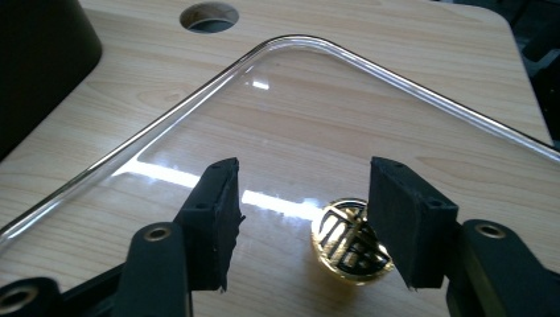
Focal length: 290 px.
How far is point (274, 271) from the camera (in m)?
0.129
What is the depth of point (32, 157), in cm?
16.0
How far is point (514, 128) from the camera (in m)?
0.181
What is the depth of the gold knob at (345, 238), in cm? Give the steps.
Physical size ≈ 3.7 cm
Opposite edges: (330, 202), (365, 283)
Size in pixels = sqrt((365 - 330)^2 + (283 - 202)^2) = 88 px
Depth = focal length * physical size / size in pixels = 290 * 3.7 / 88 = 12.2 cm
